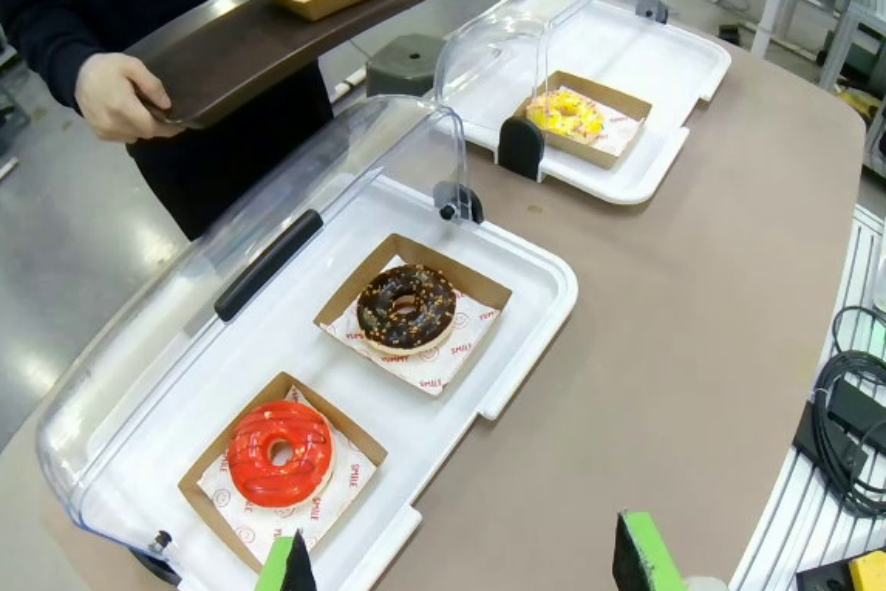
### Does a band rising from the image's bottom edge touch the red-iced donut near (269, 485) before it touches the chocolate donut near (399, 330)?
yes

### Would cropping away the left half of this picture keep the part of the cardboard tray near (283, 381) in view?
no

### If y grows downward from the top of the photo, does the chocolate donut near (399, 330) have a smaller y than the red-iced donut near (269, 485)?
yes

